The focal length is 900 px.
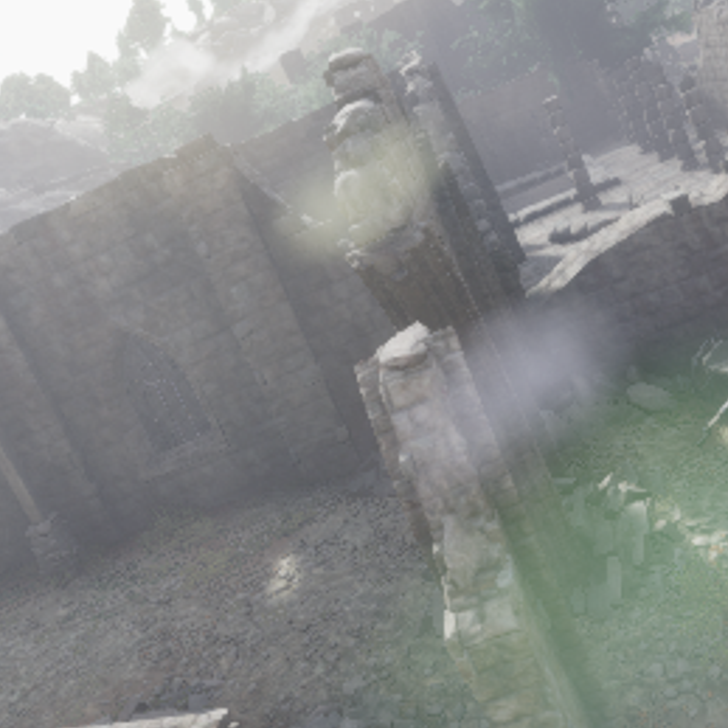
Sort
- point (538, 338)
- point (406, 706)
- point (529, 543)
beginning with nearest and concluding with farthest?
point (529, 543), point (406, 706), point (538, 338)

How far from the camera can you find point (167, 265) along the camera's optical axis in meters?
18.5

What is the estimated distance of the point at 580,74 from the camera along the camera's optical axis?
43586 mm

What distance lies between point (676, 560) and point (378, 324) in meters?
8.20

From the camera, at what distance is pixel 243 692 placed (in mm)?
13504

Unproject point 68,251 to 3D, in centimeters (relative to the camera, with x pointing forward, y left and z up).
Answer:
(1857, 591, 238)

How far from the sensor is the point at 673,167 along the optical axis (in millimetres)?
30273

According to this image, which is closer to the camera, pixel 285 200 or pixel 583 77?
pixel 285 200

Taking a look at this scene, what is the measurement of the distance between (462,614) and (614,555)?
18.3ft

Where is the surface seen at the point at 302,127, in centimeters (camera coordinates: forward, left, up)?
(2675, 179, 722)

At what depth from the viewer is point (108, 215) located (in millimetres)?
18218

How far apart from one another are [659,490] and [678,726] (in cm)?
439

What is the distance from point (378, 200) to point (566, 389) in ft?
30.0

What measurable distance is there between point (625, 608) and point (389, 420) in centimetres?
533

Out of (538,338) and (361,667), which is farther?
(538,338)

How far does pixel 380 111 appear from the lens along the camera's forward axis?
1092 cm

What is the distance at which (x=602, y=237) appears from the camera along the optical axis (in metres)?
17.7

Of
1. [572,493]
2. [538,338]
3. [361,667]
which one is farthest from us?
[538,338]

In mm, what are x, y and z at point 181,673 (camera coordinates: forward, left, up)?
(14415, 2693, -4586)

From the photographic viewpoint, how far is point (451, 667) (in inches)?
483

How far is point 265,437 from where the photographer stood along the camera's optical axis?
63.9ft

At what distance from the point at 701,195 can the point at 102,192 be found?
1194cm

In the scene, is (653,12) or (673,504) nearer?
(673,504)
